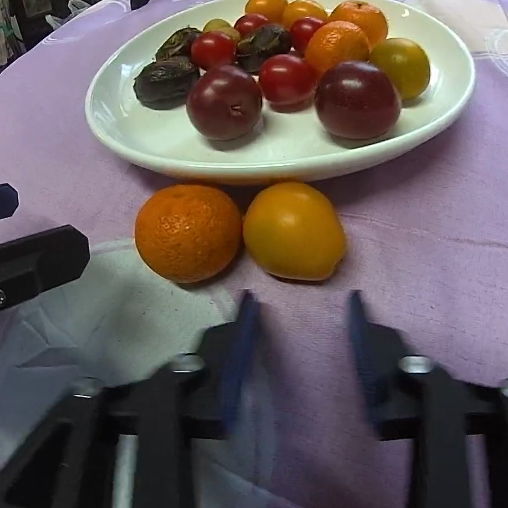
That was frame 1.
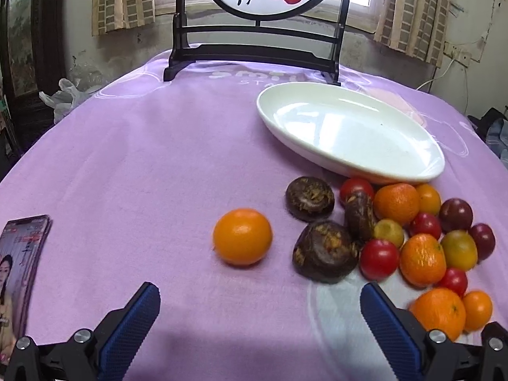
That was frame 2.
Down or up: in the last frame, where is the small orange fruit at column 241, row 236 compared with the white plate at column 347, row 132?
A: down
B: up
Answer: A
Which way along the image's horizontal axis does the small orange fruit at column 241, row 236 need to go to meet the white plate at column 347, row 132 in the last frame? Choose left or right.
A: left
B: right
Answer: B
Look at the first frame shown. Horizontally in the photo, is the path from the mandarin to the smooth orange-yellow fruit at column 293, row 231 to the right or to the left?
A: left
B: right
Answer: B
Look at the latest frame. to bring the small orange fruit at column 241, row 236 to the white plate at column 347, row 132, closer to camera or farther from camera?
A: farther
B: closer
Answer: A
